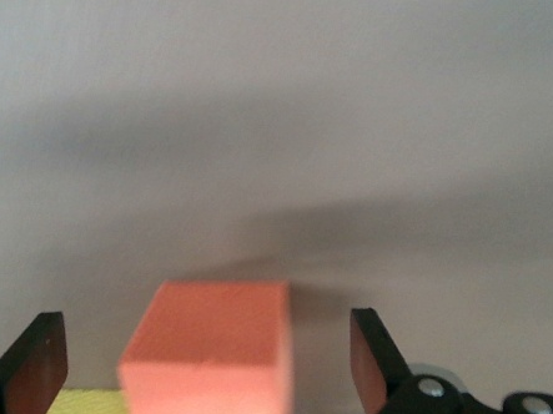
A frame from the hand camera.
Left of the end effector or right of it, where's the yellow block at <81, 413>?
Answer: Left.
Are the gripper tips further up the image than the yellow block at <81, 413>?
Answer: Yes.
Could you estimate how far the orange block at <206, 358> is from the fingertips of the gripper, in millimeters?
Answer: Approximately 21 millimeters.
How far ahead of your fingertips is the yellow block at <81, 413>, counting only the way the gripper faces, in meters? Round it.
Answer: Approximately 0.07 meters.
